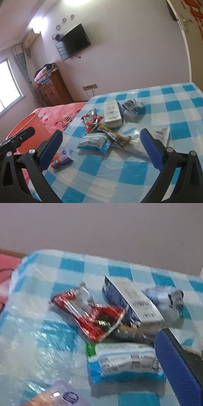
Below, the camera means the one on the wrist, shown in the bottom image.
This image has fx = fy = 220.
1. Need to know the nearer one: the blue-and-white packet @ (125, 362) or the white-and-blue carton @ (132, 304).
A) the blue-and-white packet B) the white-and-blue carton
A
2. camera to the red wrapper @ (92, 314) distance pls
A) 48.2 cm B) 34.3 cm
B
3. how about point (65, 376), is it farther than 19 cm from the camera
A) No B) Yes
B
